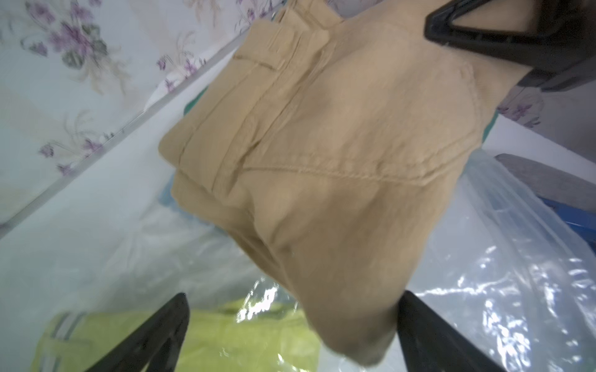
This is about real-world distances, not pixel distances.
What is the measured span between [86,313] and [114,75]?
34.1 centimetres

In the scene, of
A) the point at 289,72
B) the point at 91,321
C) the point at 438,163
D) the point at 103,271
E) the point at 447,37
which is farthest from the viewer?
the point at 103,271

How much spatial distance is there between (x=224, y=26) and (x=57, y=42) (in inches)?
11.09

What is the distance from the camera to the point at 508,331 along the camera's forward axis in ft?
0.828

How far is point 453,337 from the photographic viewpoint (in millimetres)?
66

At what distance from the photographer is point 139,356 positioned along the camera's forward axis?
0.212 ft

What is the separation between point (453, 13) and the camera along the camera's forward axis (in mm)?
139

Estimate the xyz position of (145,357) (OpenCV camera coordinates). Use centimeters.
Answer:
(-4.8, 5.3, 6.7)

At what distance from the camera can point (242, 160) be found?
0.551ft

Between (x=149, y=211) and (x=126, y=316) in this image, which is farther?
(x=149, y=211)

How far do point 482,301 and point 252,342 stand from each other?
11.47 inches

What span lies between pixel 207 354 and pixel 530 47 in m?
0.366

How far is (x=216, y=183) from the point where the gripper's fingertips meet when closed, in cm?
11.3

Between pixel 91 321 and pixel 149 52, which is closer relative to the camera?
pixel 91 321

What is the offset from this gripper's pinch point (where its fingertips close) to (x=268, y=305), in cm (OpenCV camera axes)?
(-3.3, 9.7, 17.3)

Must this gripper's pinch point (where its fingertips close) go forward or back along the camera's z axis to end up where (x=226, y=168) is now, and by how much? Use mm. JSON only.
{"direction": "forward", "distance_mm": 75}

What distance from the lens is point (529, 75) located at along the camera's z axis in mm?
137

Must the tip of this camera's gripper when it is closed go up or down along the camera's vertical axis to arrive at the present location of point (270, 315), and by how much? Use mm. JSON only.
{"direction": "down", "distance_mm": 105}

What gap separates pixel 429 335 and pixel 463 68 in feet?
0.496

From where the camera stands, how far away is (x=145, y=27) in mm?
352

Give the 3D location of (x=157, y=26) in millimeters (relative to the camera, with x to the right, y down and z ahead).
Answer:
(-240, -258, 365)

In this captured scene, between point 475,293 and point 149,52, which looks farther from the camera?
point 149,52

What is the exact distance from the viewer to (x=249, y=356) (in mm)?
238

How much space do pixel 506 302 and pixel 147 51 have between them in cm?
65.2

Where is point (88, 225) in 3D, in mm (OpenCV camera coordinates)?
(-316, 60, 319)

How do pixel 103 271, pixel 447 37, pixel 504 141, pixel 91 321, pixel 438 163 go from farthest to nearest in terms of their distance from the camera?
pixel 504 141 → pixel 103 271 → pixel 91 321 → pixel 447 37 → pixel 438 163

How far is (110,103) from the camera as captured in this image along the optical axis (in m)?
0.370
